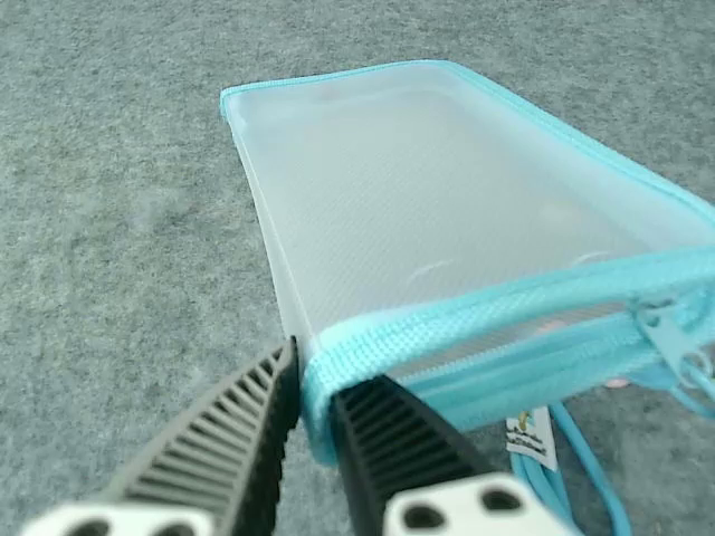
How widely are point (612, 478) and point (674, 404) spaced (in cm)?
3.9

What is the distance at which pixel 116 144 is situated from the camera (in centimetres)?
26.8

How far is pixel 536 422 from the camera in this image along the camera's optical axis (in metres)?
0.189

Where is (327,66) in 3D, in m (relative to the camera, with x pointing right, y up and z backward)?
(-0.016, 0.117, -0.291)

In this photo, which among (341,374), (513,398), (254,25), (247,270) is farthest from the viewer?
(254,25)

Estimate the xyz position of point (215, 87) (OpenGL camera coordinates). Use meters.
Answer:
(-0.080, 0.103, -0.286)

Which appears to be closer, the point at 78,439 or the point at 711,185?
the point at 78,439

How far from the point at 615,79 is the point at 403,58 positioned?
118mm

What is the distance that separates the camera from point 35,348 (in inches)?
8.35

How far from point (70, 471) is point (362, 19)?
11.10 inches

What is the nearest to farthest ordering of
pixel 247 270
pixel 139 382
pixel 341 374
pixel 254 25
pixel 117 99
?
pixel 341 374
pixel 139 382
pixel 247 270
pixel 117 99
pixel 254 25

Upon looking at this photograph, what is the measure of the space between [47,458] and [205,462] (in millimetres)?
144

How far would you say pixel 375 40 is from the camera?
11.84 inches

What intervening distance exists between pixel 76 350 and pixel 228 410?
0.474 feet

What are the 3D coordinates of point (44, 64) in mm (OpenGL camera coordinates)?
(-187, 123, -302)

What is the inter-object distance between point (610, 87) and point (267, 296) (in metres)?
0.219

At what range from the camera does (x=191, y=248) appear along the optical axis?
0.767 feet

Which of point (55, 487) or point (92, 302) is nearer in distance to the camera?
point (55, 487)

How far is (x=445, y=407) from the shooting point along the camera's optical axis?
125 mm

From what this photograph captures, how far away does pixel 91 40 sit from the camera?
31.1 cm

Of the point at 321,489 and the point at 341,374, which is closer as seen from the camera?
the point at 341,374

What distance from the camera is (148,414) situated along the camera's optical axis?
197 millimetres

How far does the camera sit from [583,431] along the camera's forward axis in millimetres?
189
